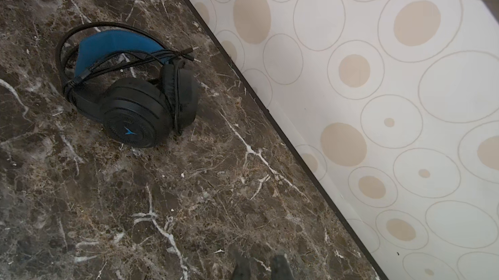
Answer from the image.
the blue arrow-shaped emblem at 128,131 left or right of hand: left
the blue arrow-shaped emblem at 128,131 forward distance from tips along the gripper's pointing direction: 23.4 centimeters
